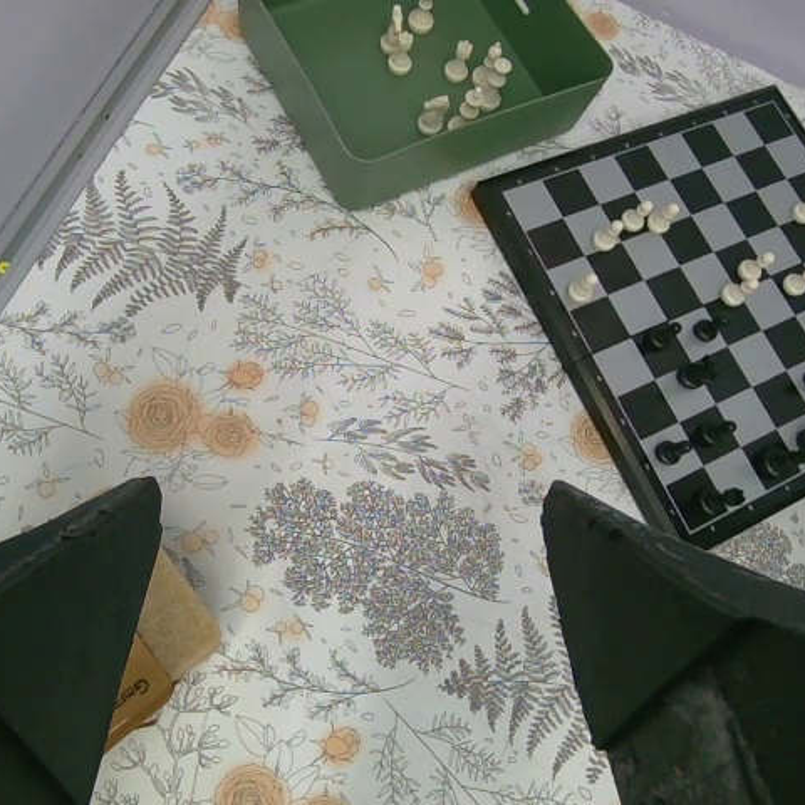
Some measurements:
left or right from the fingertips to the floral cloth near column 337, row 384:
left
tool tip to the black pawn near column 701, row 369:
364mm
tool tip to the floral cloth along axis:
200mm
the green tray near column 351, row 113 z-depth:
471mm
